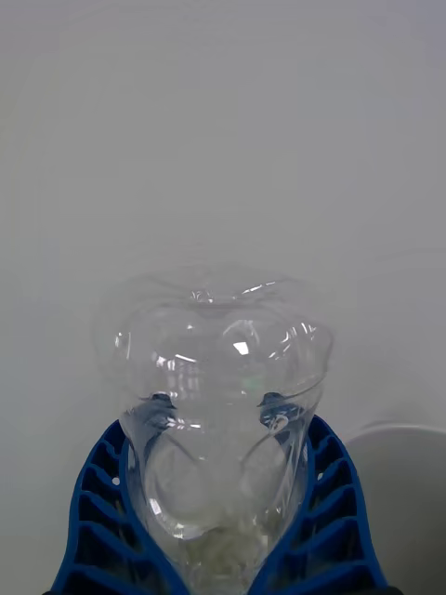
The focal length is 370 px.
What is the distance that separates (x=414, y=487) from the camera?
13.67 inches

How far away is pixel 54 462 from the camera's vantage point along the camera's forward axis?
0.226 m

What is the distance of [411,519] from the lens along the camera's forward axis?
35.2 cm

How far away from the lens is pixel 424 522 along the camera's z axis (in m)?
0.356
